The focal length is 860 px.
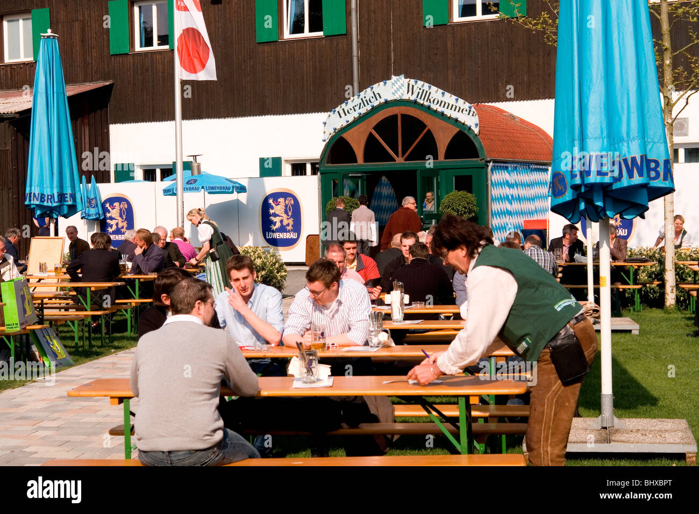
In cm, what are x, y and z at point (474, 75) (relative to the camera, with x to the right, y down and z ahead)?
(302, -440, 2073)

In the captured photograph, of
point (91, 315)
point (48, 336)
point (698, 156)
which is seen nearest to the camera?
point (48, 336)

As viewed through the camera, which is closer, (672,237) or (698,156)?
(672,237)

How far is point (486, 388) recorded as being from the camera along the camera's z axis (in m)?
4.55

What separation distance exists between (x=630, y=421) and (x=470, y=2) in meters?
16.4

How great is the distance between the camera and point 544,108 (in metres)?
20.3

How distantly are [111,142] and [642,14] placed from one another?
20.7 meters

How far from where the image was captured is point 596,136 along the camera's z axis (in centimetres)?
586

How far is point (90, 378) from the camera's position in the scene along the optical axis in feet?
29.9

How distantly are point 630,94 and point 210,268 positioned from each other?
8952 millimetres

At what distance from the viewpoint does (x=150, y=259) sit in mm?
12922

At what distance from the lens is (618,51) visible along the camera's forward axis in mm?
5848

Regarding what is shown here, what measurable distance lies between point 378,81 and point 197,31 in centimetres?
670

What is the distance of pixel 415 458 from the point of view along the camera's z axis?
4309 millimetres

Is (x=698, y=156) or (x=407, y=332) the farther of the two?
(x=698, y=156)

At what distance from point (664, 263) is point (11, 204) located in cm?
1707

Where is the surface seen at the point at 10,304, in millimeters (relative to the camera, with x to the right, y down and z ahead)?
(-3624, 509, 9172)

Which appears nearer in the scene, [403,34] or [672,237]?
[672,237]

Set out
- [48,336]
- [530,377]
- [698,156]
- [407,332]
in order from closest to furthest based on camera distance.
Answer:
[530,377] → [407,332] → [48,336] → [698,156]

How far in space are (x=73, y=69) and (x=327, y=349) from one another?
2109 centimetres

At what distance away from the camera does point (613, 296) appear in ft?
43.4

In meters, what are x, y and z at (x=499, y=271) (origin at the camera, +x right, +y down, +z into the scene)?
(0.75, 0.07, 4.27)

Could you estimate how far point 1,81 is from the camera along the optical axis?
1003 inches
